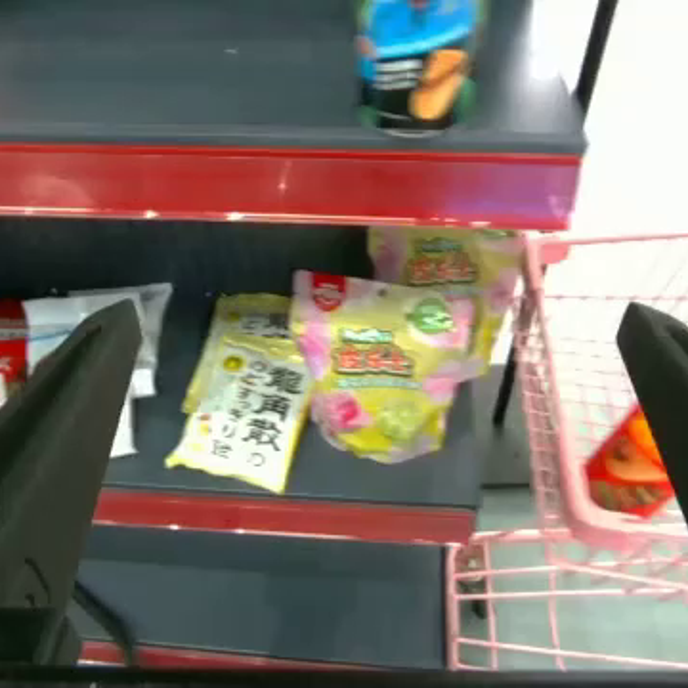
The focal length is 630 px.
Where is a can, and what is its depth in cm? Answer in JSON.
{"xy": [413, 31], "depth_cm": 29.6}
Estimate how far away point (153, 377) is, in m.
0.75
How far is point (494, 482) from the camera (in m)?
1.22
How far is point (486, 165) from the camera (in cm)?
33.4
